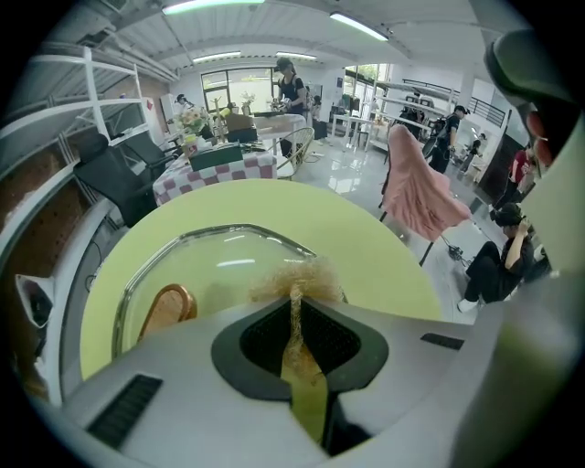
How far is the lid near x=210, y=265 from where the picture was taken? Use metres. Tell me briefly. -> Roughly 0.167 m from the viewpoint.
Is the spot at x=260, y=116 located more distant from the camera compared to the spot at x=396, y=251? Yes or no? -> yes
Depth check: is the spot at x=269, y=130 in front of the spot at x=244, y=162 from the camera's point of view? Yes or no? -> no
whats closer to the camera the spot at x=352, y=148 or the spot at x=356, y=228
Answer in a sentence. -> The spot at x=356, y=228 is nearer.
Tell me how far into the scene the spot at x=311, y=245 sits, measured from the camera. Use metres. Answer in a sentence. -> It's roughly 0.194 m from the lens.
How far is the spot at x=396, y=251 located from the lid near x=210, y=265? Use metres. Answer in a sentence. -> It's about 0.272 m.
